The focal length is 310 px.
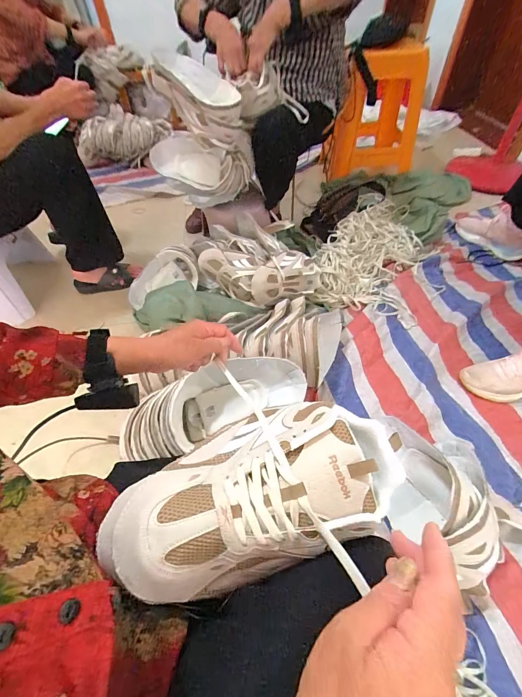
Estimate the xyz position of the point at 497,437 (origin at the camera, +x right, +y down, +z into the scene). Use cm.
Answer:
(53.3, 20.0, 70.9)

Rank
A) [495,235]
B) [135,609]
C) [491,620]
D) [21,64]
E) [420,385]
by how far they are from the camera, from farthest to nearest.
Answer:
[21,64], [495,235], [420,385], [491,620], [135,609]

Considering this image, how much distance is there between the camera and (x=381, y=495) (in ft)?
1.07

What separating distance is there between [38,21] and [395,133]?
163.6 cm

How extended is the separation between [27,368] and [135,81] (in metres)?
2.01

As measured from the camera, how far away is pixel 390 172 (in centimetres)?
143.9

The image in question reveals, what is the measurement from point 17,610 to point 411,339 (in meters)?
0.92

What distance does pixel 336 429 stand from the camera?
0.30 metres

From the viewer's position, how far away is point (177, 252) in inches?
39.54

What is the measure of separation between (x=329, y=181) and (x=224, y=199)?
0.70m

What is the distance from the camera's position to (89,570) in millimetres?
209

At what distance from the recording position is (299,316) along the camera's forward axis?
738 millimetres

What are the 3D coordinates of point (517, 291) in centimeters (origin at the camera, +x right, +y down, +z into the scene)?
(79.8, -17.8, 97.9)

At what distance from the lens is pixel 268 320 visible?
2.489 ft

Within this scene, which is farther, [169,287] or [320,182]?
[320,182]

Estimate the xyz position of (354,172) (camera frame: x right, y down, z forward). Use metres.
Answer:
(0.421, -0.794, 1.419)

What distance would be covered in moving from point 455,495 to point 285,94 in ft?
3.48

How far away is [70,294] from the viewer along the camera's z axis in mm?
1258

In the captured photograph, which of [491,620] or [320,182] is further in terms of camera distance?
[320,182]

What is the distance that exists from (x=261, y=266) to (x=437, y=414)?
57.4cm

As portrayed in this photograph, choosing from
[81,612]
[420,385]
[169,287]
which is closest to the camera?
[81,612]

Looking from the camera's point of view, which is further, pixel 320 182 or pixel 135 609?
pixel 320 182

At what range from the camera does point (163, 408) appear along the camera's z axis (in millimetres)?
597
